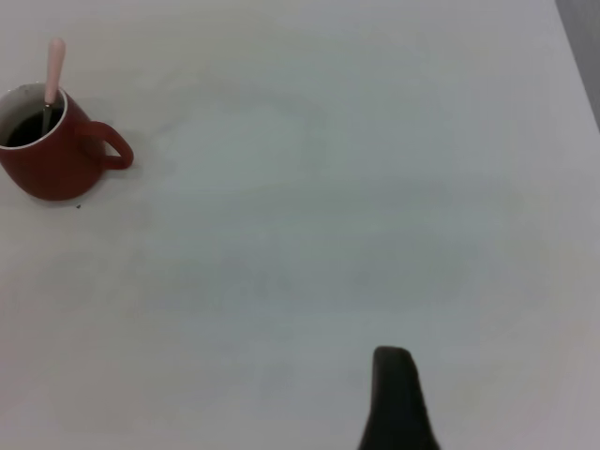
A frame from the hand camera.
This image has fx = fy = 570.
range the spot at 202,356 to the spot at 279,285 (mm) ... 94
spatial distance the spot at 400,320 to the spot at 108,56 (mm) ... 467
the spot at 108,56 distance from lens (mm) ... 691
